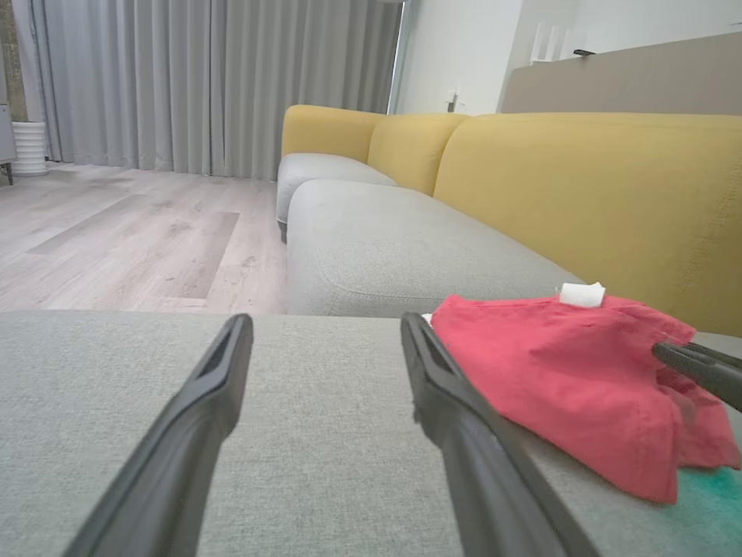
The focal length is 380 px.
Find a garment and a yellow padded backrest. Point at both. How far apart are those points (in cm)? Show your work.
Garment: at (556, 358), depth ≈ 24.8 cm
Yellow padded backrest: at (662, 202), depth ≈ 64.6 cm
Offset in the image plane ≈ 49.1 cm
Depth offset = 64.6 − 24.8 = 39.8 cm
Distance = √(offset in the image plane² + depth offset²) = √(49.1² + 39.8²) = 63.2 cm
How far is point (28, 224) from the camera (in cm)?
165.4
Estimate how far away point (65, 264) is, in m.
1.331
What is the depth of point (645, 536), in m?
0.199
